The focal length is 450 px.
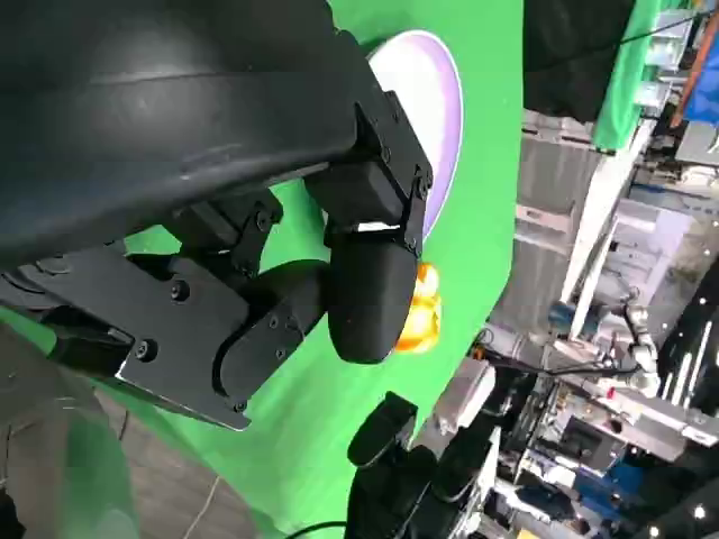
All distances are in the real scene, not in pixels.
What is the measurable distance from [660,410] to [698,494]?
1.103m

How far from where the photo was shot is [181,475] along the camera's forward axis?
4.935ft

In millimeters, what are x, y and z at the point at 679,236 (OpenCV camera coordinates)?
(2845, -318, 3974)

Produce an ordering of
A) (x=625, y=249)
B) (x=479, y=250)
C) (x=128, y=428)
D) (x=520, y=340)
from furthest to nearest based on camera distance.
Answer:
(x=625, y=249), (x=520, y=340), (x=128, y=428), (x=479, y=250)

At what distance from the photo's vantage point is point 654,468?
3.701m

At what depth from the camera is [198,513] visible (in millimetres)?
1630

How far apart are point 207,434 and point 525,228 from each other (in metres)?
1.724

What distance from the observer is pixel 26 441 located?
1.169ft

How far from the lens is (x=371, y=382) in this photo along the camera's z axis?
0.510m

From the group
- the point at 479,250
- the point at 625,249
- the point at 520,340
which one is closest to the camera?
the point at 479,250

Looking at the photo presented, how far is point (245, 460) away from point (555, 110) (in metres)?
1.041

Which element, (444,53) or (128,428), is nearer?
(444,53)

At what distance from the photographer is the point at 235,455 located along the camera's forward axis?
344 mm

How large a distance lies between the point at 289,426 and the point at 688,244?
4.621 meters

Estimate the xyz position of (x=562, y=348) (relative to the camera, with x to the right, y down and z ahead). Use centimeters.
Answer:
(126.7, 50.2, 284.2)

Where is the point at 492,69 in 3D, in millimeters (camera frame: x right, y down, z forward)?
(145, -232, 502)

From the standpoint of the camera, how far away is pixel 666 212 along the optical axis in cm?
408.1

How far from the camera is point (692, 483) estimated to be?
11.580 ft

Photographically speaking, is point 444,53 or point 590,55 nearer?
point 444,53

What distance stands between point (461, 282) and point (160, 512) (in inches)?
55.60

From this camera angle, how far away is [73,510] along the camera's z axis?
0.339 m

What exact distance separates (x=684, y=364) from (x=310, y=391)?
4.150 meters

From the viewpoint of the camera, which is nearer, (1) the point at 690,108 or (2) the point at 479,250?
(2) the point at 479,250
